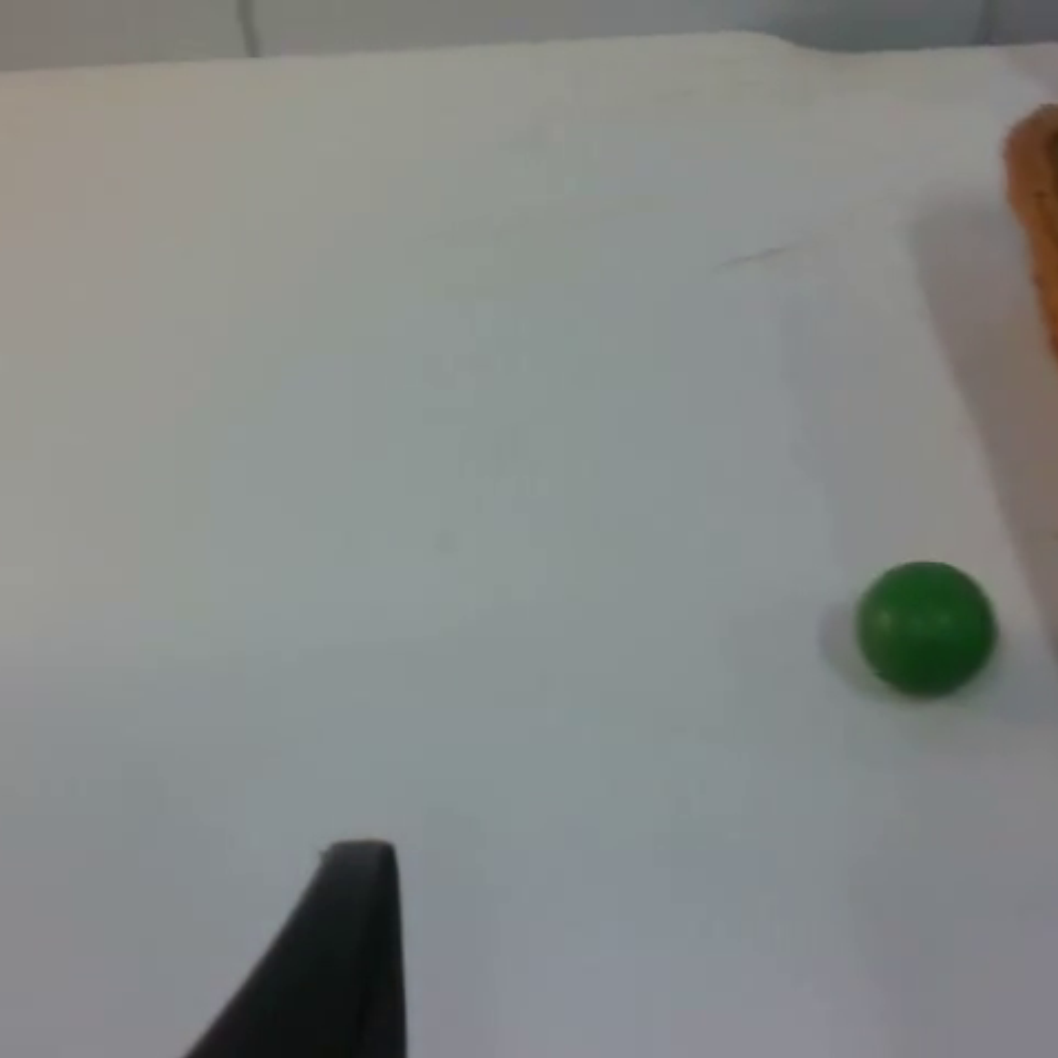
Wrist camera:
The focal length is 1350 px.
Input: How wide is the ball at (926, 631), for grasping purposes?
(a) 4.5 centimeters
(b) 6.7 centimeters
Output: (a) 4.5 centimeters
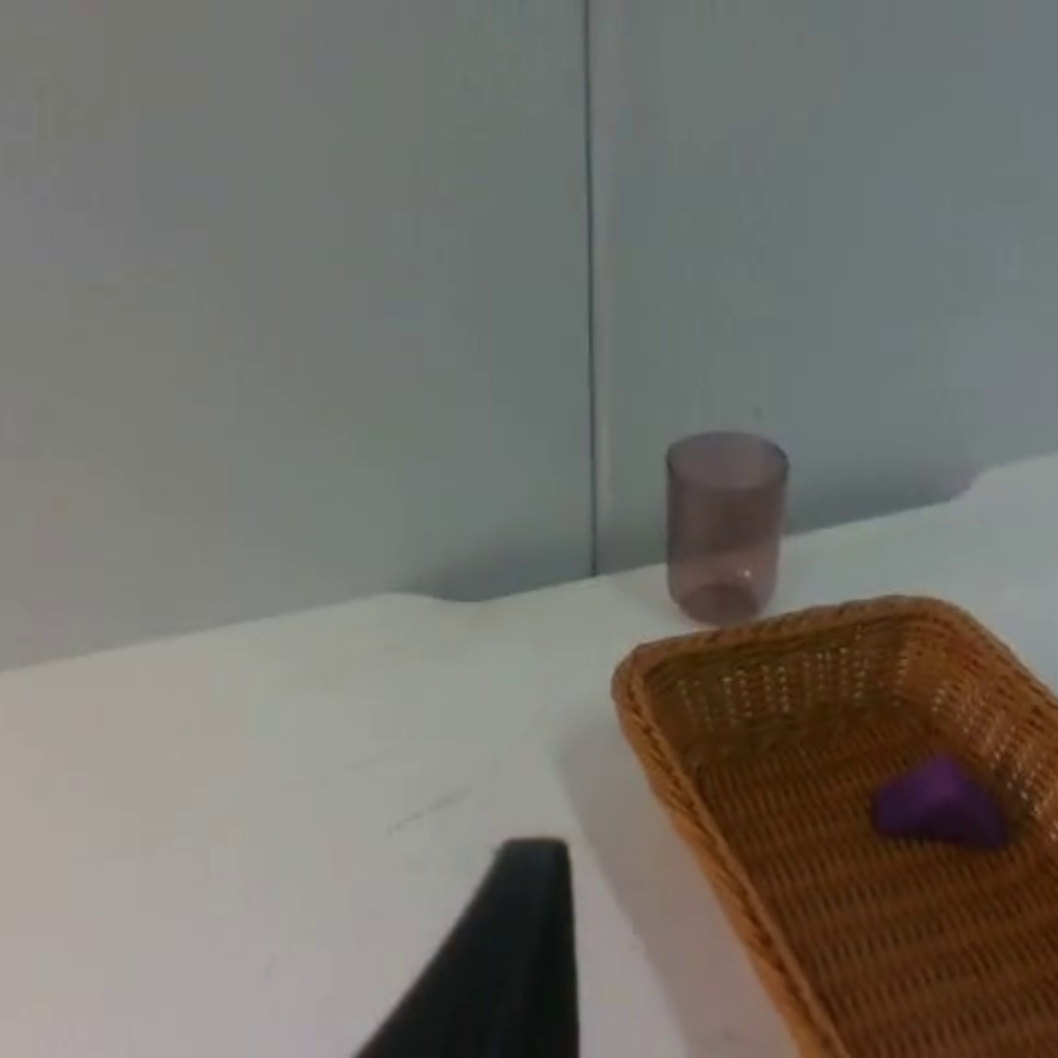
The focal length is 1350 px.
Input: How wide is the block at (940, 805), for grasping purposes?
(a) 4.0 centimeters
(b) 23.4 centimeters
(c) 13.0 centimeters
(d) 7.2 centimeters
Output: (a) 4.0 centimeters
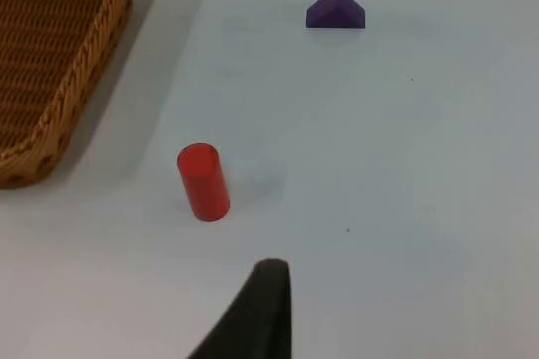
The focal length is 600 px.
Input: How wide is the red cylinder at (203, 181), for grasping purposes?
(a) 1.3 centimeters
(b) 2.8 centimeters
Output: (b) 2.8 centimeters
